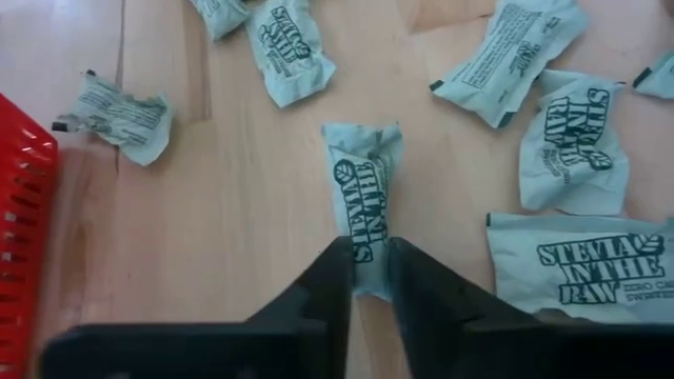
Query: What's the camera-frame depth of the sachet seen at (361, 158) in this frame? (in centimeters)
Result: It's 10.2 cm away.
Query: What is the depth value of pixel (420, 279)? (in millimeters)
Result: 76 mm from the camera.
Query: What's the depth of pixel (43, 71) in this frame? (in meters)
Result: I'd estimate 0.169 m.
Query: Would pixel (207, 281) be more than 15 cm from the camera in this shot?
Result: nope
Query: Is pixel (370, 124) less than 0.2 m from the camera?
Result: yep
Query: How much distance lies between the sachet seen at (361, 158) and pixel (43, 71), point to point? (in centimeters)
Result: About 17.6 cm, straight-line.
